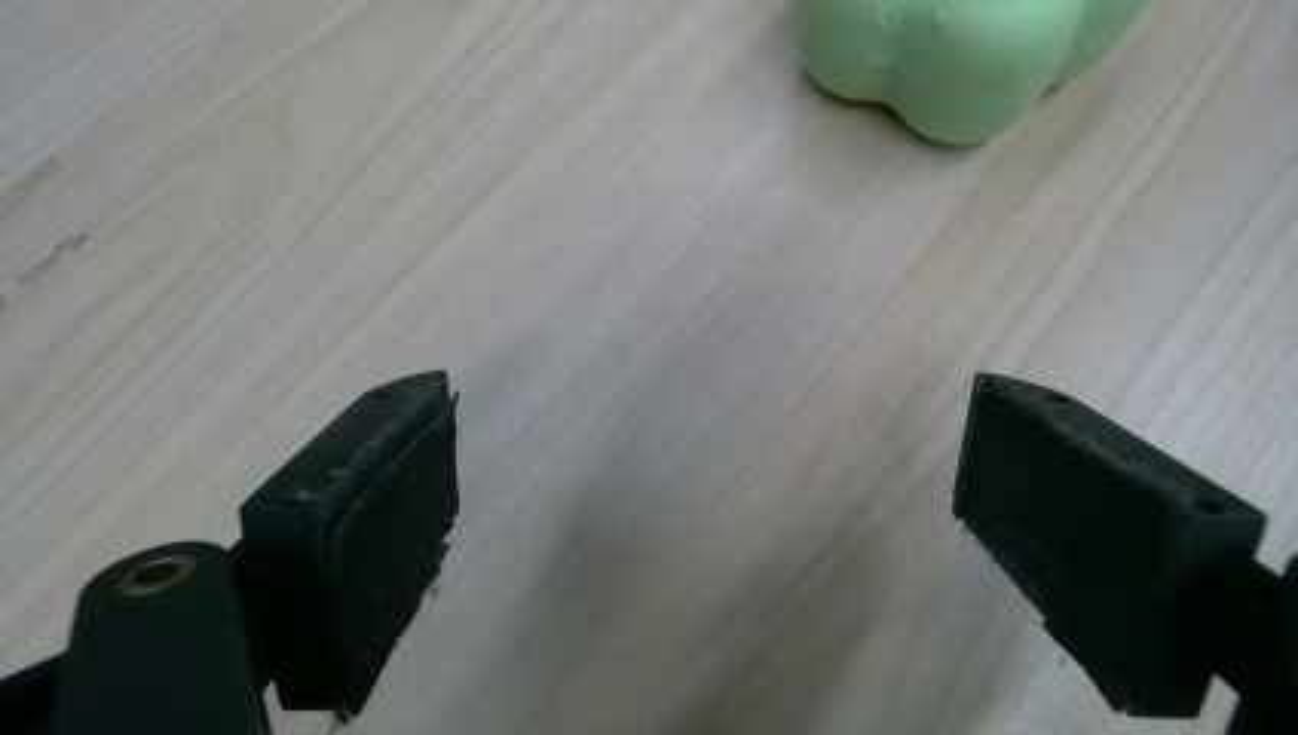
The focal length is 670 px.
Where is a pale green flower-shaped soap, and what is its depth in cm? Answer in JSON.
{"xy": [956, 62], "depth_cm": 12.0}
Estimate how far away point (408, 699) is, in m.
0.122
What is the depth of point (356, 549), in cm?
6.7
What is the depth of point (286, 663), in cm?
6.6
